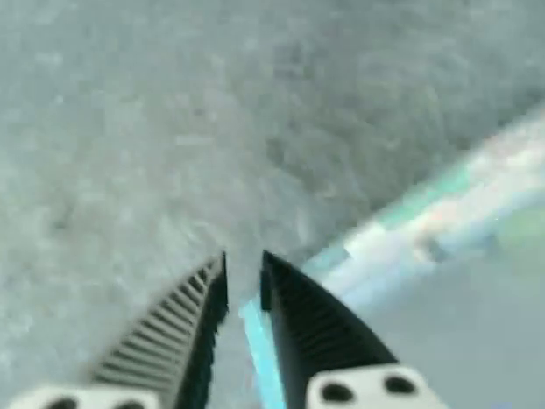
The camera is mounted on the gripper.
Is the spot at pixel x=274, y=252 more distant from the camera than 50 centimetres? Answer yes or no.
No
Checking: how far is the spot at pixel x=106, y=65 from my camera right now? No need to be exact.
About 23 centimetres
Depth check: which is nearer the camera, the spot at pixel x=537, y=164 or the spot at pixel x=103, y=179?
The spot at pixel x=537, y=164
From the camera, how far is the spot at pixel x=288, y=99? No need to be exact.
About 21 centimetres
